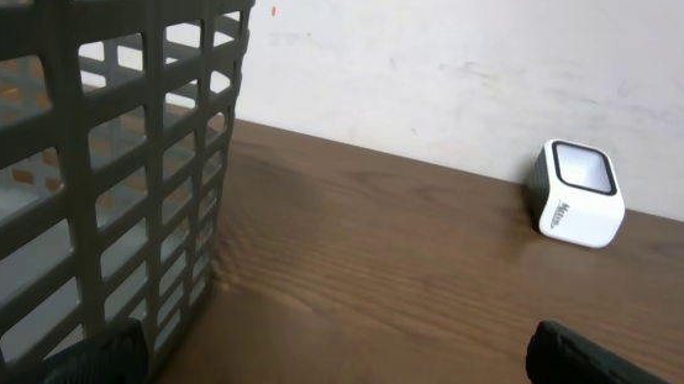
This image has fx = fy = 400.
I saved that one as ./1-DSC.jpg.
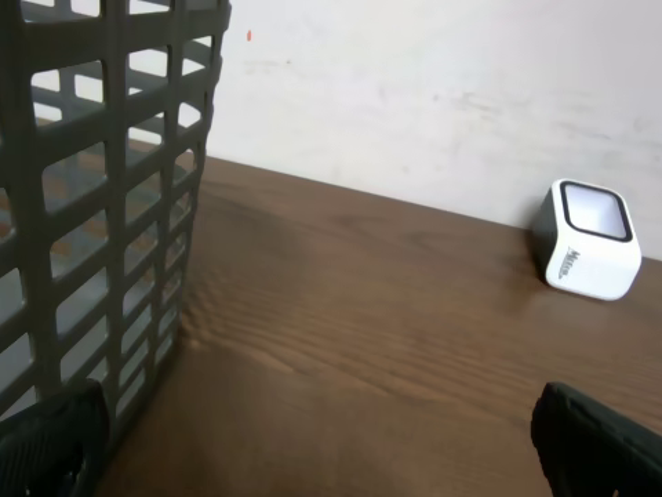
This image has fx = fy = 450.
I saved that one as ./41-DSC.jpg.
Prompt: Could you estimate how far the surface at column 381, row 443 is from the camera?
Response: 28.2 cm.

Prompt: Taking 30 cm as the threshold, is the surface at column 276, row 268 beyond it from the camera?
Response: Yes.

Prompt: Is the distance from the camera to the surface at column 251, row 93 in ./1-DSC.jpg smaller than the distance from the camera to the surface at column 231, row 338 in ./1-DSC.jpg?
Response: No.

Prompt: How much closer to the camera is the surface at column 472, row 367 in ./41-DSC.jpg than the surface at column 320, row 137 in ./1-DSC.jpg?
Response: 26.9 cm.

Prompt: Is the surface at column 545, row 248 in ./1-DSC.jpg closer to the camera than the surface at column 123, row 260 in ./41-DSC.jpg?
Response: No.

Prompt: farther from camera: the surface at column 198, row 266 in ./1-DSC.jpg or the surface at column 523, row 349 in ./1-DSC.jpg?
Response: The surface at column 523, row 349 in ./1-DSC.jpg.

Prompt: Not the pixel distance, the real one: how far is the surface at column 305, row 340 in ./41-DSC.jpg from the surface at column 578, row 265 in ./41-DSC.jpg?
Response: 30.4 cm.

